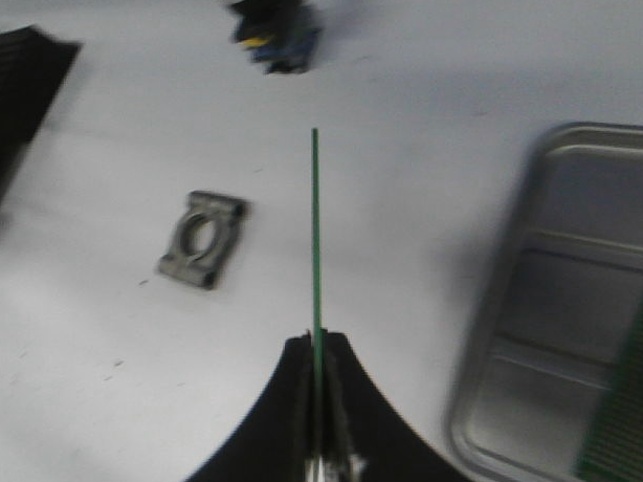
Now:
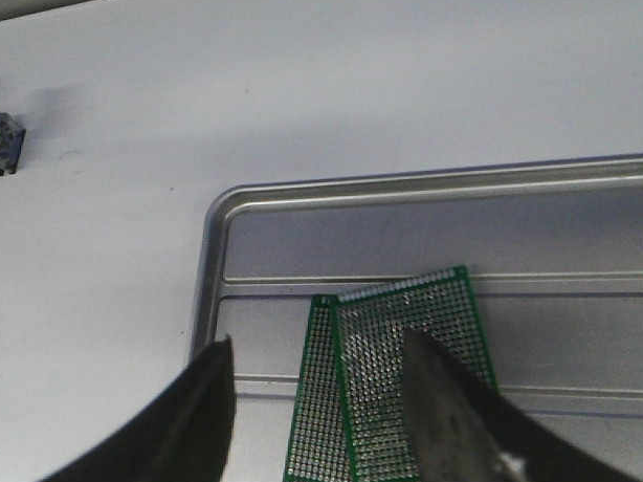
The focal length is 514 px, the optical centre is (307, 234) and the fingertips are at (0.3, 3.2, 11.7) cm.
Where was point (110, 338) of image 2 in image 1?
[386, 264]
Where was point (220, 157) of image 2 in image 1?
[550, 87]
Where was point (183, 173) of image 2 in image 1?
[498, 97]
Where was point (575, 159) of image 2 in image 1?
out of view
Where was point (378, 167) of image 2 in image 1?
out of view
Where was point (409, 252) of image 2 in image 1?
out of view
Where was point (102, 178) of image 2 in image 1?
[398, 91]
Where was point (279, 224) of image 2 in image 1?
[619, 177]
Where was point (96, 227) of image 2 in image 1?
[386, 143]
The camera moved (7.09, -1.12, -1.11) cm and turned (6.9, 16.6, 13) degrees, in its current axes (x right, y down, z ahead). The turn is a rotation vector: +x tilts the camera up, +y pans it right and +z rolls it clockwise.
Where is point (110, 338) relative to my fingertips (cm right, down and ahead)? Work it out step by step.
In image 1: (386, 264)
Lens distortion: small
With the camera's turn undone = (386, 264) rotated by (-6.9, -16.6, -13) degrees = (249, 325)
Disparity in x = 249 - 110 = 139 px
Pixels from centre = 249 - 307 = -58 px
Depth = (focal length × move right - pixels from centre × move ahead) / disparity = (514 × 7.09 - (-58) × (-1.11)) / 139 = (3644.26 - 64.38) / 139 = 3579.88 / 139 = 25.8 cm
Right of the camera = (x - centre x) × depth / focal length = (110 - 307) × 25.8 / 514 = -9.9 cm
Down from the camera = (y - centre y) × depth / focal length = (338 - 234) × 25.8 / 514 = 5.2 cm
Offset = (right, down, depth) - fingertips = (-9.9, 5.2, 25.8) - (0.3, 3.2, 11.7) = (-10.2, 2.0, 14.1) cm
Between the fingers? no
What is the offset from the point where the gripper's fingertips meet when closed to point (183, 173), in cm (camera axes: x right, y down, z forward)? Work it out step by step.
In image 1: (498, 97)
Lens distortion: small
With the camera's turn undone = (498, 97) rotated by (-6.9, -16.6, -13) degrees = (314, 147)
Disparity in x = 314 - 183 = 131 px
Pixels from centre = 314 - 307 = 7 px
Depth = (focal length × move right - pixels from centre × move ahead) / disparity = (514 × 7.09 - 7 × (-1.11)) / 131 = (3644.26 - (-7.77)) / 131 = 3652.03 / 131 = 27.9 cm
Right of the camera = (x - centre x) × depth / focal length = (183 - 307) × 27.9 / 514 = -6.7 cm
Down from the camera = (y - centre y) × depth / focal length = (173 - 234) × 27.9 / 514 = -3.3 cm
Offset = (right, down, depth) - fingertips = (-6.7, -3.3, 27.9) - (0.3, 3.2, 11.7) = (-7.0, -6.5, 16.2) cm
Between the fingers? no
